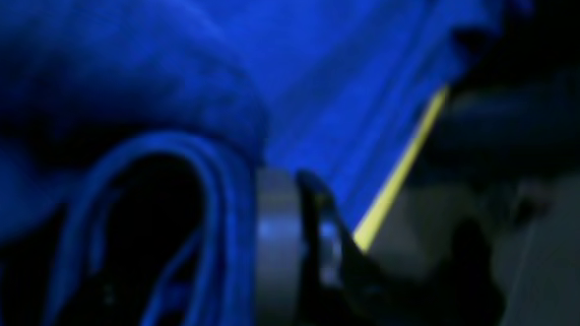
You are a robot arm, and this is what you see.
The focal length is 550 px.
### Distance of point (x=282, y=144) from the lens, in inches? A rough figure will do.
8 in

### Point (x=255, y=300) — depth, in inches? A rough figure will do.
4 in

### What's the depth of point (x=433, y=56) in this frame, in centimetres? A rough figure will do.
30 cm

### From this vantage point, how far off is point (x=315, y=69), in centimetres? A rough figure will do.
23 cm

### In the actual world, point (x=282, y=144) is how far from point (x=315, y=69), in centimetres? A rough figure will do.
4 cm

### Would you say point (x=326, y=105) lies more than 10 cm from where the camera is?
yep

